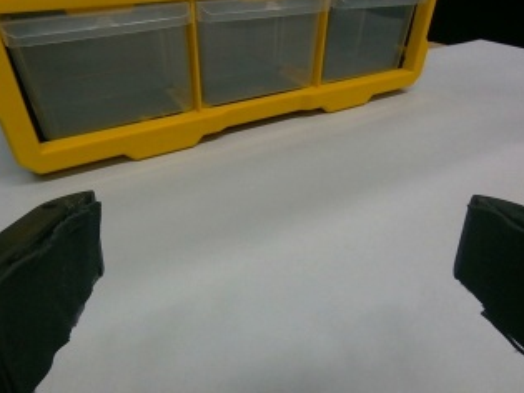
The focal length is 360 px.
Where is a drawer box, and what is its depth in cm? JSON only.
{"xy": [100, 60], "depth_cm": 24.4}
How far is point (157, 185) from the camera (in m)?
0.255
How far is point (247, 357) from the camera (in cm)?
15.2
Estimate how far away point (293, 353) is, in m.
0.153
